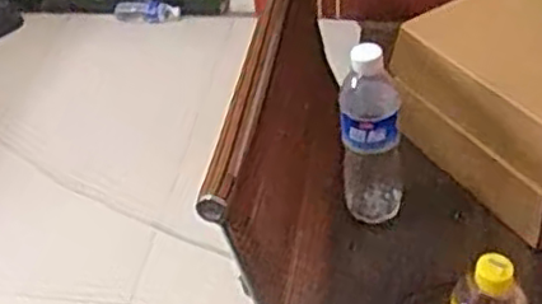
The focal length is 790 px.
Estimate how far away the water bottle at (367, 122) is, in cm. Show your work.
Endpoints: (367, 41), (373, 225)
Physical span ≈ 20.2 cm
Apparent span = sqrt((373 - 367)^2 + (225 - 41)^2) = 184 px
Depth = focal length * physical span / apparent span = 790 * 20.2 / 184 = 86.7 cm
